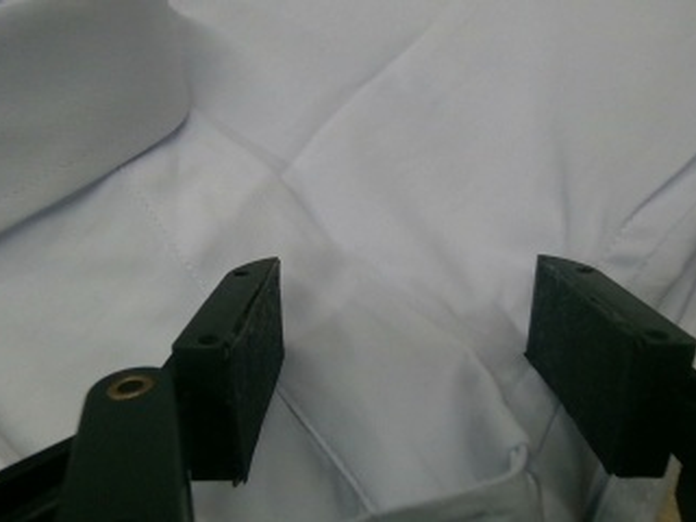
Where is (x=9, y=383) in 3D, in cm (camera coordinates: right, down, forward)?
(-6.8, 2.5, 9.7)

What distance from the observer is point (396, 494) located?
0.265 feet

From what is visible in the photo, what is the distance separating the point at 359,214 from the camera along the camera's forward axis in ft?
0.43

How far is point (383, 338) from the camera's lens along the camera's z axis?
95 mm

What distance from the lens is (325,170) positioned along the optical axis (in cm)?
14.1

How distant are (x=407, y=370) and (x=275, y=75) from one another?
12.0 centimetres

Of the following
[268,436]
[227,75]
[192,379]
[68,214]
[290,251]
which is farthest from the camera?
[227,75]

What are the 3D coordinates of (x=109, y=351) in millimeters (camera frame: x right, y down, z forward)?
(-50, 19, 100)

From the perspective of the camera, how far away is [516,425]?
0.08 m

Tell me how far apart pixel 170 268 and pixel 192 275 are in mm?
15

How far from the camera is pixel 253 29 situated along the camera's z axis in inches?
7.10

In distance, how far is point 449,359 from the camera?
9.2 centimetres

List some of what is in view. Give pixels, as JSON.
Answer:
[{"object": "collar", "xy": [9, 109]}]

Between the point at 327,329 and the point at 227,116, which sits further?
the point at 227,116

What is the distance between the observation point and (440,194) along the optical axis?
13.3 centimetres

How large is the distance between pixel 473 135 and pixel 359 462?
0.334 feet

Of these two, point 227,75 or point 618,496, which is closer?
point 618,496

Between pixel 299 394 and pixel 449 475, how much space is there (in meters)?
0.03
